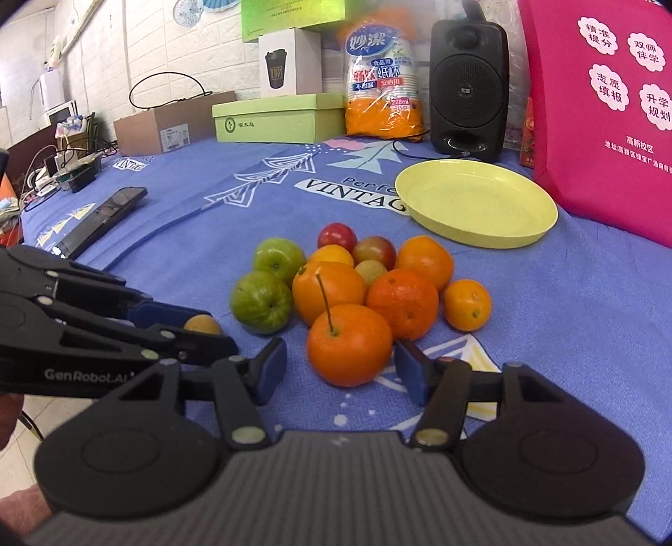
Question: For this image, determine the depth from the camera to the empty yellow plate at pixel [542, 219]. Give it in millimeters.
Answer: Close to 279 millimeters.

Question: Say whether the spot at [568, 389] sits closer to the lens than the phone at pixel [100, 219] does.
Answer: Yes

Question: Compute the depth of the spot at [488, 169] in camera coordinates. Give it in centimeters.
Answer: 36.5 centimeters.

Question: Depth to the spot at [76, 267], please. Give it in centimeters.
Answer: About 14.3 centimeters.

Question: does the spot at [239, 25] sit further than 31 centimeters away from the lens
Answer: Yes

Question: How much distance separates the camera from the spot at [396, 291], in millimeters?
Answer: The spot at [396, 291] sits about 162 millimeters away.

